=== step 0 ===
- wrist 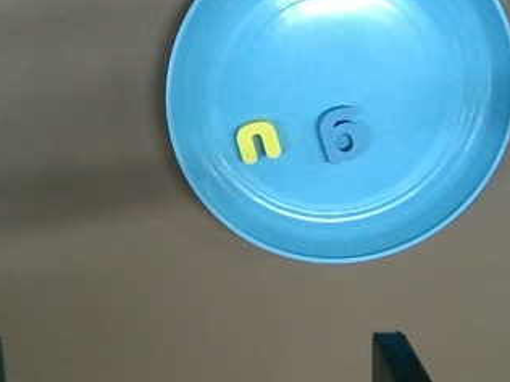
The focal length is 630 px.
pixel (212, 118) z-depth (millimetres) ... 363
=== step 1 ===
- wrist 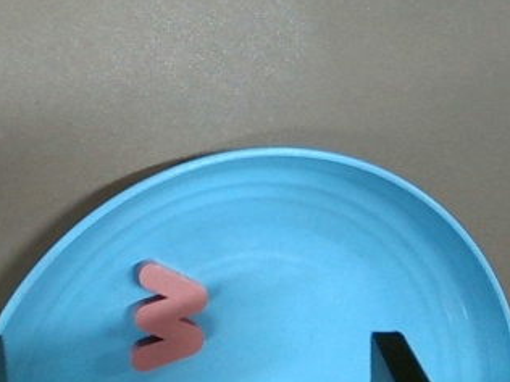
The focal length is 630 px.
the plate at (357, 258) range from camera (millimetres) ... 239
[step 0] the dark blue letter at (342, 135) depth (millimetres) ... 371
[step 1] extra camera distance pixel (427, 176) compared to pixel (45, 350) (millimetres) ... 46
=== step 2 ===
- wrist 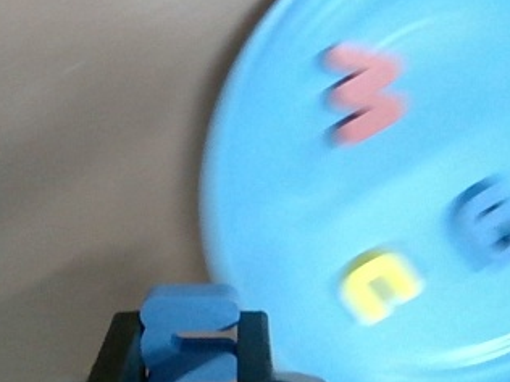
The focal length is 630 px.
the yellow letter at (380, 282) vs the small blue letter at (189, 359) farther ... yellow letter
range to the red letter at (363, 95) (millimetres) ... 219
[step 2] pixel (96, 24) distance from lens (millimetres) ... 205
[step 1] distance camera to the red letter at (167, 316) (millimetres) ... 217
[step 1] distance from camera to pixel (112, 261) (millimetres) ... 210
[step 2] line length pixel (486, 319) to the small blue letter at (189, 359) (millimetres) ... 149
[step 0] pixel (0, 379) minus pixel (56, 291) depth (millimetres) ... -251
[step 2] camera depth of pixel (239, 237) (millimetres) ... 219
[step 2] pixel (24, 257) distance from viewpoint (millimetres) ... 226
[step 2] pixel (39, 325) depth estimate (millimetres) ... 235
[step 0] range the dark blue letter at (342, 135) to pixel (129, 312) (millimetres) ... 177
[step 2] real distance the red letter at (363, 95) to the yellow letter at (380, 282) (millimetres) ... 72
